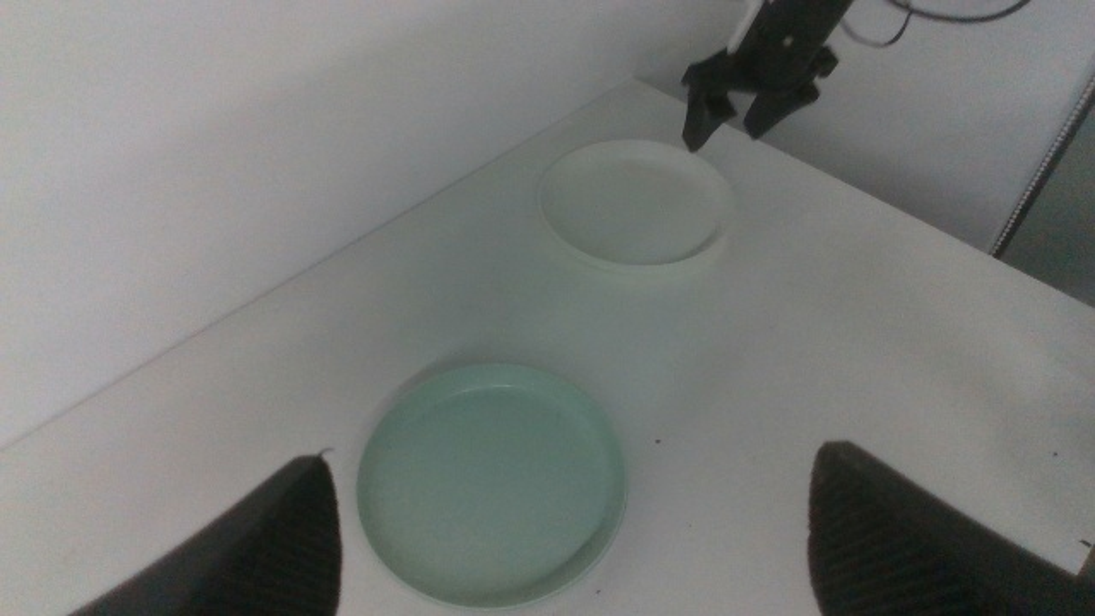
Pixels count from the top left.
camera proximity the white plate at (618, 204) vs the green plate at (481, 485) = The green plate.
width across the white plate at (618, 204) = 0.187 meters.
